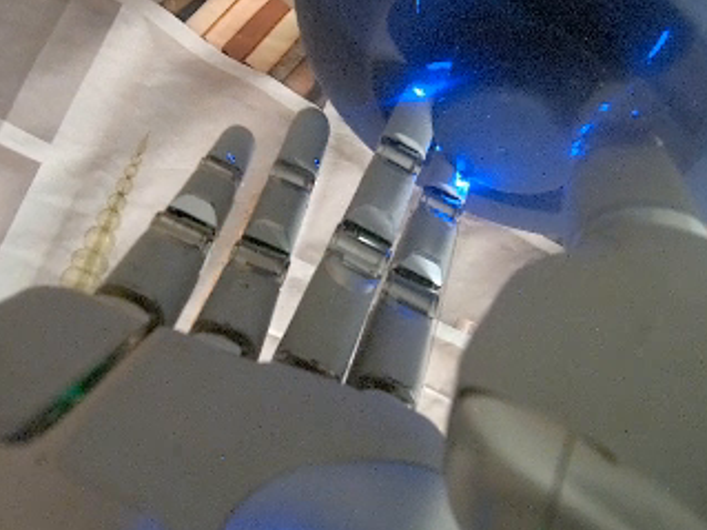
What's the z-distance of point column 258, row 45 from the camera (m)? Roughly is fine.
0.50 meters.
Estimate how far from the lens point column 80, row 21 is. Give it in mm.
414 millimeters.
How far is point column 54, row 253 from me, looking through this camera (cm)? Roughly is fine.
41 centimeters.
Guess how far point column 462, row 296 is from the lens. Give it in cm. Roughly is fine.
59 centimeters.
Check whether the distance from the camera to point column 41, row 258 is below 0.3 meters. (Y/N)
N.
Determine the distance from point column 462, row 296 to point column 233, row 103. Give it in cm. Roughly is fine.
32 centimeters.
